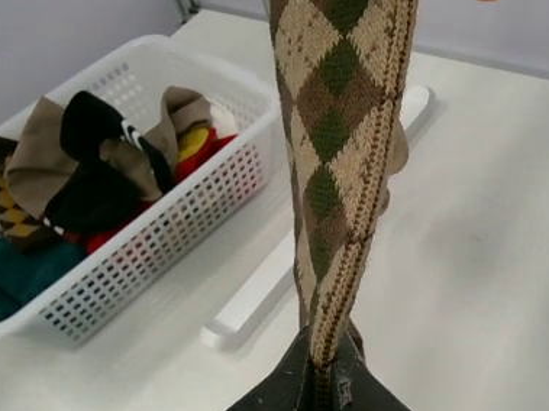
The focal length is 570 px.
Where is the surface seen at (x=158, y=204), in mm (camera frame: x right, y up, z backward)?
(-97, 0, -500)

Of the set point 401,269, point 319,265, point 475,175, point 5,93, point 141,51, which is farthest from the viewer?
point 5,93

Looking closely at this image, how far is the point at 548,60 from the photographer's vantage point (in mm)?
648

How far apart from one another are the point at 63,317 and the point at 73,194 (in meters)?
0.135

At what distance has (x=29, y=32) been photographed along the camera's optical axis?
830mm

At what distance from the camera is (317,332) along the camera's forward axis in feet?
0.389

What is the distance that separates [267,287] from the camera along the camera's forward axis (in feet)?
1.698

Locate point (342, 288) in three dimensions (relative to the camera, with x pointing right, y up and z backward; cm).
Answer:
(1.4, -1.7, -11.4)

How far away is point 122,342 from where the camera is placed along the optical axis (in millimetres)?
545

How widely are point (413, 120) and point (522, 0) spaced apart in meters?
0.183

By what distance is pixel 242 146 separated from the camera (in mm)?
534

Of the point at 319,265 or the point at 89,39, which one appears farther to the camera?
the point at 89,39

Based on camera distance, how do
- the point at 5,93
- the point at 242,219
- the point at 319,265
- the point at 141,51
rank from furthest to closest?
the point at 5,93, the point at 141,51, the point at 242,219, the point at 319,265

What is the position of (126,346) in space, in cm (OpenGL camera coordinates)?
(-13.8, -13.3, -54.0)

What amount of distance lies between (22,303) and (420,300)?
34.9 centimetres

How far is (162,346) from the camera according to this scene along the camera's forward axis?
52.8 centimetres

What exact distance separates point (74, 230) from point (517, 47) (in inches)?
21.04

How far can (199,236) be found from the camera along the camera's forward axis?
1.937ft

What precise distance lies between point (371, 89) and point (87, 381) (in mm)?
491

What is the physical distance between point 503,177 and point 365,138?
0.490 m

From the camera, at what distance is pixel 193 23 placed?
0.931m

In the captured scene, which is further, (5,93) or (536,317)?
(5,93)

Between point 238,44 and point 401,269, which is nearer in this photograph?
point 401,269
